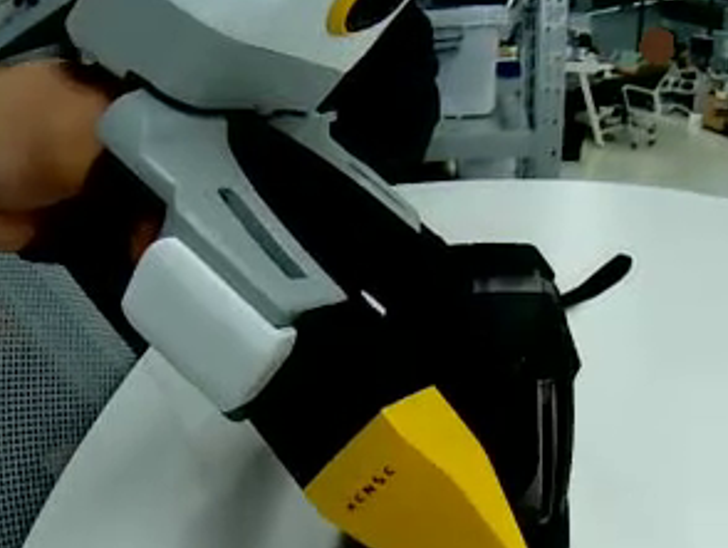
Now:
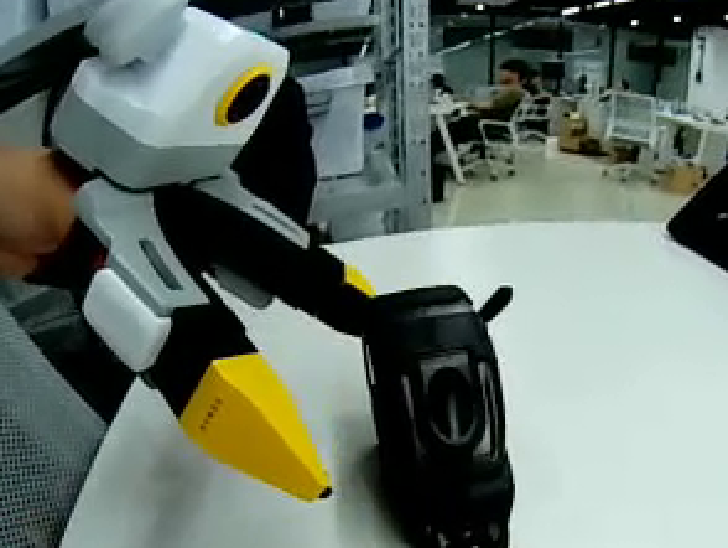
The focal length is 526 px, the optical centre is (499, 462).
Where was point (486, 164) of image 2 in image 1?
[627, 130]
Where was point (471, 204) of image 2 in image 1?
[607, 169]
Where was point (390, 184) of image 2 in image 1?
[521, 132]
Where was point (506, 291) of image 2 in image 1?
[624, 261]
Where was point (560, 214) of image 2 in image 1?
[697, 192]
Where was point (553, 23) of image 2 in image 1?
out of view
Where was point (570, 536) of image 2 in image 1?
out of view
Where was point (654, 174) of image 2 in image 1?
out of view
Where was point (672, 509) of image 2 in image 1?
out of view
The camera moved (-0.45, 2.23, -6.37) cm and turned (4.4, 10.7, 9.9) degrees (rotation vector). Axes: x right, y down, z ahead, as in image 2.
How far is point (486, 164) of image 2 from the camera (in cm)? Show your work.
In image 1: (627, 130)
Lens distortion: too large to triangulate
Depth: about 358.5 cm
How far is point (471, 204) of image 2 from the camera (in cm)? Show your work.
In image 1: (607, 169)
Lens distortion: too large to triangulate
Depth: about 303.6 cm
